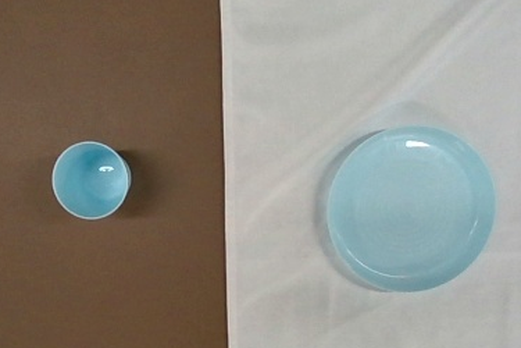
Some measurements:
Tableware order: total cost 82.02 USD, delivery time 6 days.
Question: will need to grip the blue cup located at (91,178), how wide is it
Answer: ~3.5 inches

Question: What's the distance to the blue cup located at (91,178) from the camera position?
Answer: ~23.8 inches

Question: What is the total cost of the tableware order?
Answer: The total cost of the tableware order is 82.02 USD.

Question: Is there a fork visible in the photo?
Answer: No, there is no fork visible in the photo.

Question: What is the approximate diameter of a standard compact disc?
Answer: A standard compact disc is approximately 12 centimetres in diameter.

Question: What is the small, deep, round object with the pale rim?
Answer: A light blue cup

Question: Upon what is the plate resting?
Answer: The plate is resting on a white cloth.

